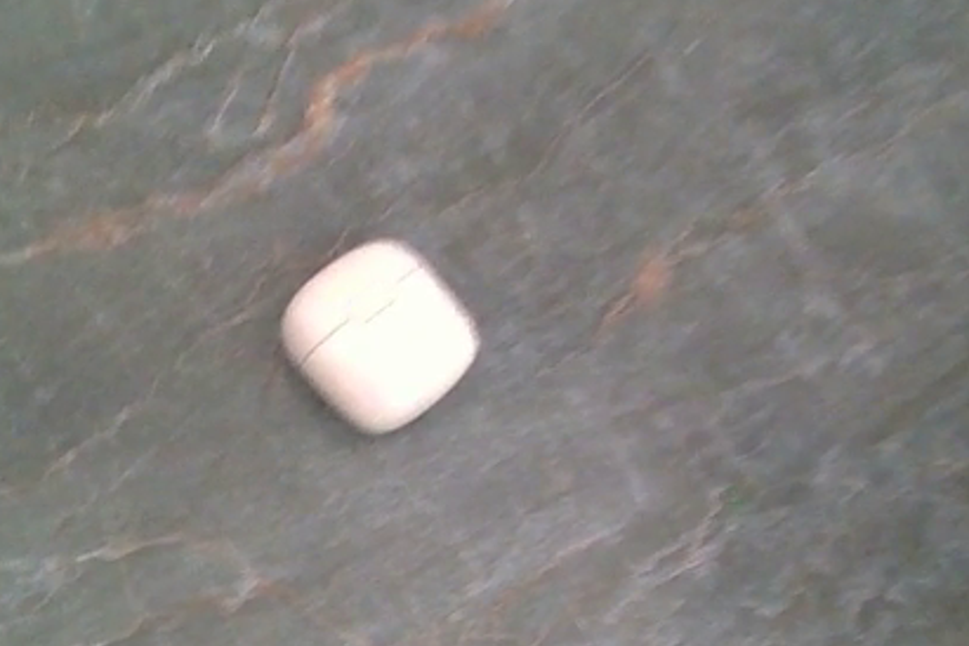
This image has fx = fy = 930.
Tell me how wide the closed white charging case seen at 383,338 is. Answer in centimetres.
4.5

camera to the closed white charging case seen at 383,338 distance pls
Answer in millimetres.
239

